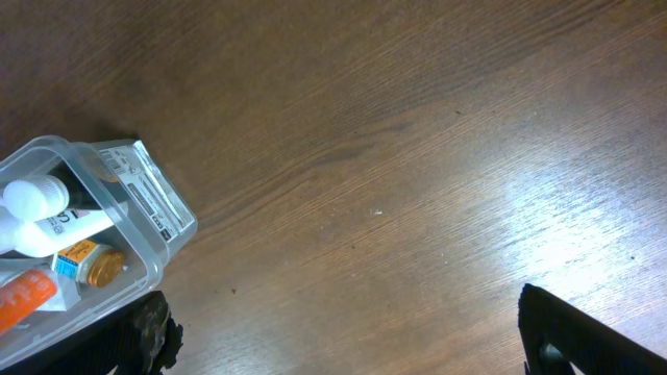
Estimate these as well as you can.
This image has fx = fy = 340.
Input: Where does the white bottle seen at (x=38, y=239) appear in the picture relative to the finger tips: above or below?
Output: Above.
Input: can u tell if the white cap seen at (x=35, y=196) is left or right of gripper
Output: Left.
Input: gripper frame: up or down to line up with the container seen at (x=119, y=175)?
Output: Down.
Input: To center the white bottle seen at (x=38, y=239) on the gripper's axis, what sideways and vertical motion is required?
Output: Left by 21.9 cm / down by 6.8 cm.
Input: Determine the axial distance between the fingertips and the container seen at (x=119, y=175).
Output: About 17.3 cm.
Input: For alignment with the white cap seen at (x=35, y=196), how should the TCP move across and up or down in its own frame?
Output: Left by 19.7 cm / down by 2.8 cm.
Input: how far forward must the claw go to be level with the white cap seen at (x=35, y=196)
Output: About 12.7 cm.
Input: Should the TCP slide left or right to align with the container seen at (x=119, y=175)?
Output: Left.
